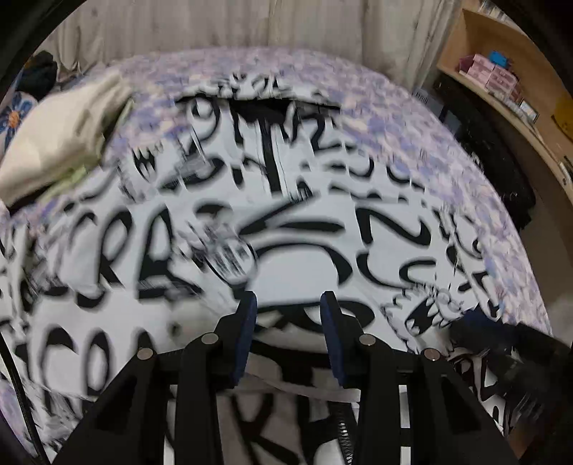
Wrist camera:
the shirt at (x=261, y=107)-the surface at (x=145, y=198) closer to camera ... the surface at (x=145, y=198)
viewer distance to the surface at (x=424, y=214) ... 244 mm
